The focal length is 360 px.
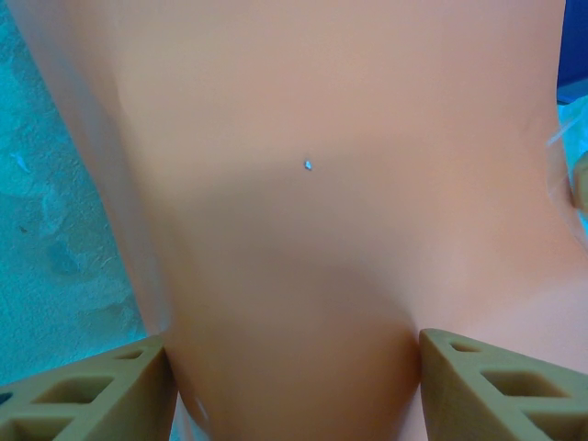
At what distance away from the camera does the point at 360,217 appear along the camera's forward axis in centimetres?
10.3

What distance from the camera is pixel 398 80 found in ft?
0.37

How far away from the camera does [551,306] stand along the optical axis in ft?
0.42

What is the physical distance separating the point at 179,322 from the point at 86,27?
7.9 cm

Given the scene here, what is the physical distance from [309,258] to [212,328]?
1.19 inches

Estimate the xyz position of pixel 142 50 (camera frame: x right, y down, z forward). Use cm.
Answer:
(-3.8, -4.3, 9.2)

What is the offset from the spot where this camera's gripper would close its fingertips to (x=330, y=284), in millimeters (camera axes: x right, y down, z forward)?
(10, -16, 3)

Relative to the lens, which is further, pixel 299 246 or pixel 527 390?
pixel 299 246

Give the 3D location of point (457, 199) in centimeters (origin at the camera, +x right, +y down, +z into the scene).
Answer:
(5.6, -0.6, 12.1)

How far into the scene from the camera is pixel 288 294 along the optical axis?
9.2 cm

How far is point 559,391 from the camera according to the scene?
6.3 centimetres

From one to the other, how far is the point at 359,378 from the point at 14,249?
0.10 meters

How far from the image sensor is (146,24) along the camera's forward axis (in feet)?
0.30

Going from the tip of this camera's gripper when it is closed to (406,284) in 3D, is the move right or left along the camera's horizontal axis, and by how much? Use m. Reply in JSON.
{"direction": "right", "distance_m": 0.033}

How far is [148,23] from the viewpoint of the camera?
92 millimetres

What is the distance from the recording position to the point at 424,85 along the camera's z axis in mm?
115

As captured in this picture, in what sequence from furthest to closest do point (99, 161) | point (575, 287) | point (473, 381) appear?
point (575, 287), point (99, 161), point (473, 381)

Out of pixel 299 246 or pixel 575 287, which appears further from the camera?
pixel 575 287

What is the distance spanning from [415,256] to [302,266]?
37 mm

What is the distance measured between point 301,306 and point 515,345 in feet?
0.27

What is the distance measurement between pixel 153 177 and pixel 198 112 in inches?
0.82

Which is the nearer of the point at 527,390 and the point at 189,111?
the point at 527,390

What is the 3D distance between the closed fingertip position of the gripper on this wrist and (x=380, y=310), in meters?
0.03

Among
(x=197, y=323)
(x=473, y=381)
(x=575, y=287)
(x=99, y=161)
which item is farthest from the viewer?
(x=575, y=287)

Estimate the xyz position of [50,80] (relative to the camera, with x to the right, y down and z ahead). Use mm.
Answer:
(-70, -41, 104)

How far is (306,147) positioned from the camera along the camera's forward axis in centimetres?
10.2

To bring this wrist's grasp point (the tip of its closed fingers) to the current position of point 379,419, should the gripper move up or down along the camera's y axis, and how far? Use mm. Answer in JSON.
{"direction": "down", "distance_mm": 21}
